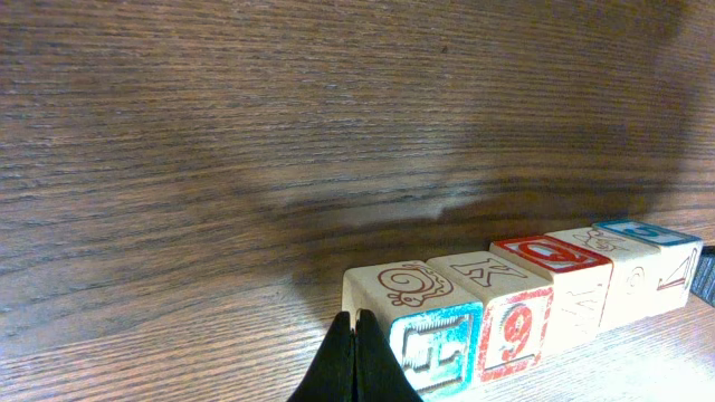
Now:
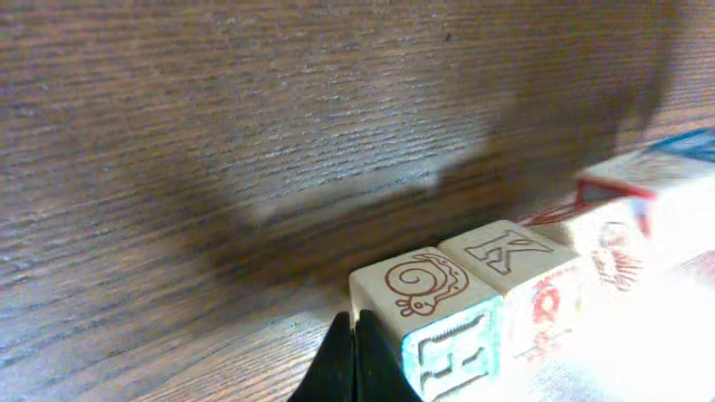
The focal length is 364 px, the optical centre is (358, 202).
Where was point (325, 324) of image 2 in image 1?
[298, 302]
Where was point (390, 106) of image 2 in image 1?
[384, 103]
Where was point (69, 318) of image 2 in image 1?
[60, 243]
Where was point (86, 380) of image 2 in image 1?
[64, 306]
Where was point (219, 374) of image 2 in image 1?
[188, 330]
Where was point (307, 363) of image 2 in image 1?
[276, 340]
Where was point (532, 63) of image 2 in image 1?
[525, 86]
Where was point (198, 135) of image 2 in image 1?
[204, 97]
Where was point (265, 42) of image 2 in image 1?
[274, 27]
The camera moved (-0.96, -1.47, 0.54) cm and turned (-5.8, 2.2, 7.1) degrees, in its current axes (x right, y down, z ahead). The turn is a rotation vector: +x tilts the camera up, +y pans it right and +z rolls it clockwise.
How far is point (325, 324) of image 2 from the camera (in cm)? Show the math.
Match in image 1: (298, 302)
Lens distortion: small
Without the rotation = (298, 302) rotated by (5.8, -2.2, -7.1) degrees = (296, 271)
Disparity in y = 271 − 324 = -53 px
Pixels from centre = 271 − 202 = 69 px
Depth = (focal length × move down − pixels from centre × move ahead) / disparity = (364 × (-1.47) − 69 × 0.54) / (-53) = (-535.08 − 37.26) / (-53) = -572.34 / (-53) = 10.8 cm
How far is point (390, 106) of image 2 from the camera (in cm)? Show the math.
Match in image 1: (384, 103)
Lens distortion: small
Without the rotation = (384, 103) rotated by (5.8, -2.2, -7.1) degrees = (355, 61)
Disparity in y = 61 − 106 = -45 px
Pixels from centre = 61 − 202 = -141 px
Depth = (focal length × move down − pixels from centre × move ahead) / disparity = (364 × (-1.47) − (-141) × 0.54) / (-45) = (-535.08 − (-76.14)) / (-45) = -458.94 / (-45) = 10.2 cm
